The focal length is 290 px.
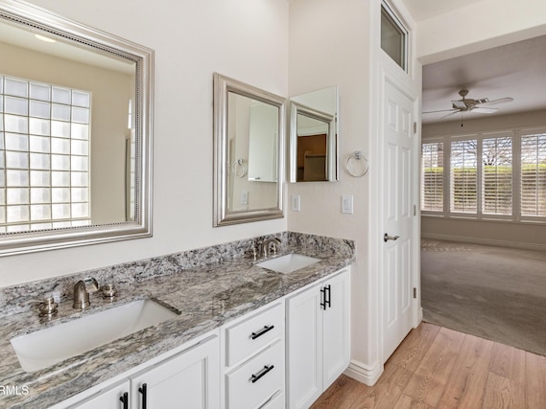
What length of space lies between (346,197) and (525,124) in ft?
20.2

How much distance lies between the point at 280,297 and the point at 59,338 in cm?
89

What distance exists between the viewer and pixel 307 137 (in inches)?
86.1

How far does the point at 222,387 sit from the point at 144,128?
1.21 meters

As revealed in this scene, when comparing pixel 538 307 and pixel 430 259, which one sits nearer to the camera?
pixel 538 307

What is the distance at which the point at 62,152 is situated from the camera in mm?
1189

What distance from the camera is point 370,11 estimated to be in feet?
6.13

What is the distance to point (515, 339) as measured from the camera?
2520mm

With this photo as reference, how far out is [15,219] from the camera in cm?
108

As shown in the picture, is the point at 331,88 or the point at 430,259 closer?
the point at 331,88

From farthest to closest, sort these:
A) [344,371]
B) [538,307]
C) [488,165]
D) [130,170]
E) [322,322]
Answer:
[488,165] → [538,307] → [344,371] → [322,322] → [130,170]

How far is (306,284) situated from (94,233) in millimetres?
1044

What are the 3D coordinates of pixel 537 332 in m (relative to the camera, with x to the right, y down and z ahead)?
(2.33, 1.13, 2.62)

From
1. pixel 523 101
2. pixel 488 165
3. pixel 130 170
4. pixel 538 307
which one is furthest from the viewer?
pixel 488 165

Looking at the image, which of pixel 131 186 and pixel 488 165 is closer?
pixel 131 186

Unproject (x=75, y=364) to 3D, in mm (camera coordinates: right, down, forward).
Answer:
(-534, 433, 777)

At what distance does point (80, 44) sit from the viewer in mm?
1233

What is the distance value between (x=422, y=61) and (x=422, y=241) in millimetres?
5222

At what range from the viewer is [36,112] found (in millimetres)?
1116

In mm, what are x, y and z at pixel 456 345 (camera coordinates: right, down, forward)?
(1521, 1173, 2462)

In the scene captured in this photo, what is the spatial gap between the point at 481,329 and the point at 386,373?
1.23m

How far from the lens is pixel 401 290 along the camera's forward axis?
244cm

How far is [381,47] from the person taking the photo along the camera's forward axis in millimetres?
2054
